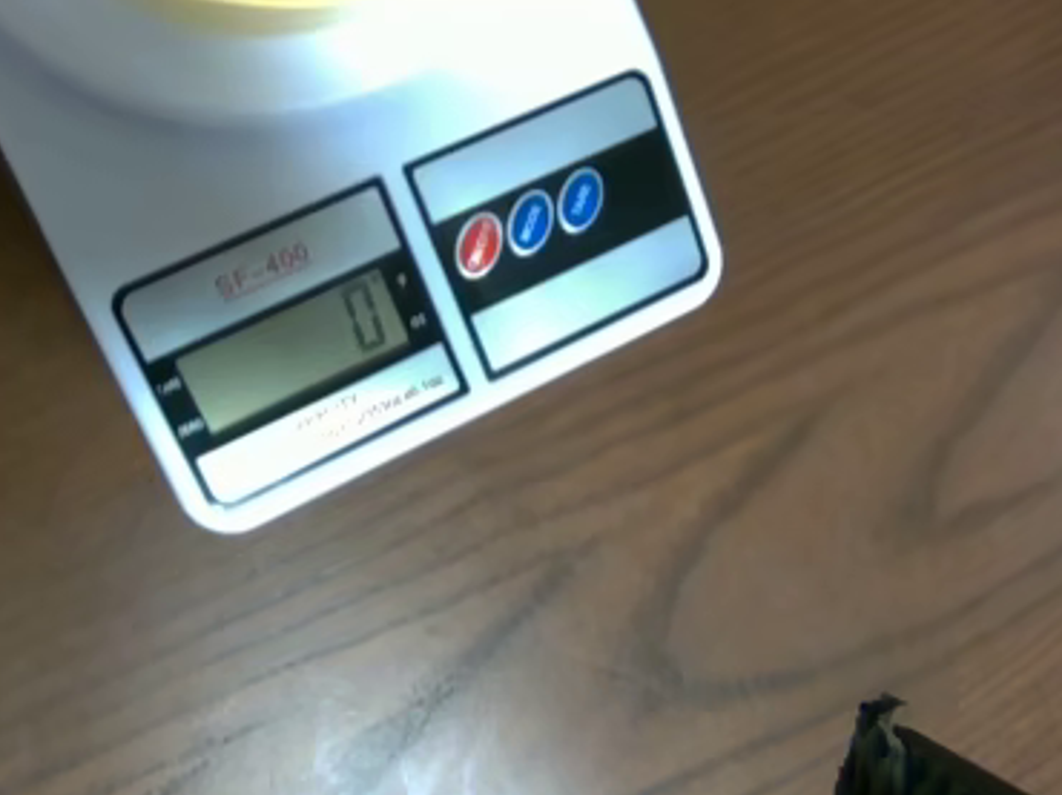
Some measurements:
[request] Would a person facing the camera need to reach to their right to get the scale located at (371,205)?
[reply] Yes.
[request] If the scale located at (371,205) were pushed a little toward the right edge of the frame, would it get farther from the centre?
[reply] No.
